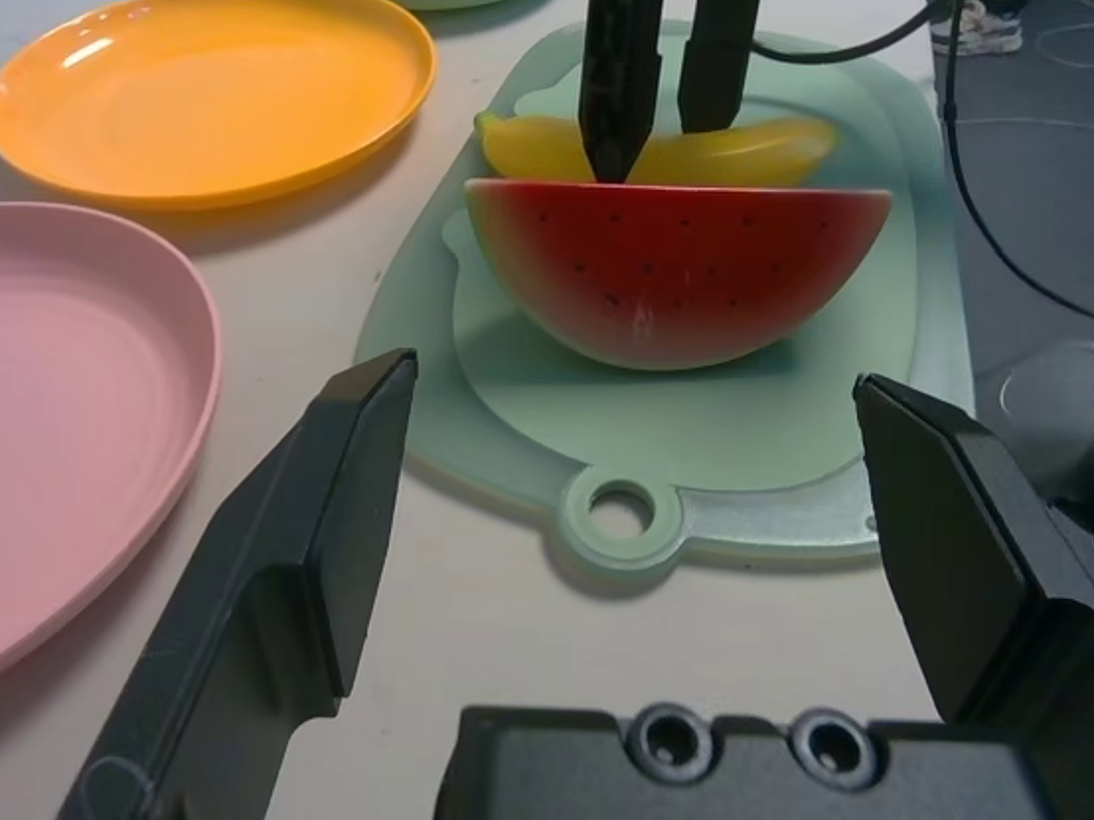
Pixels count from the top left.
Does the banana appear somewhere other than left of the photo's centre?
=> Yes
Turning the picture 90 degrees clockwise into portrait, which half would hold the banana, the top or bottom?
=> Bottom
